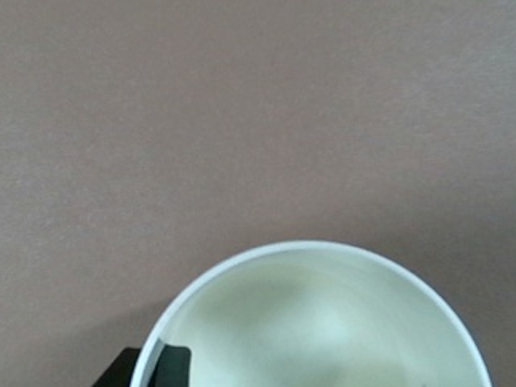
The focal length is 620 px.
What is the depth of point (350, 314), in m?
0.186
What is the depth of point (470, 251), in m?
0.214
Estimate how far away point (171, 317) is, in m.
0.143
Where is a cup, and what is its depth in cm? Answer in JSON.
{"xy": [320, 339], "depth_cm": 19.4}
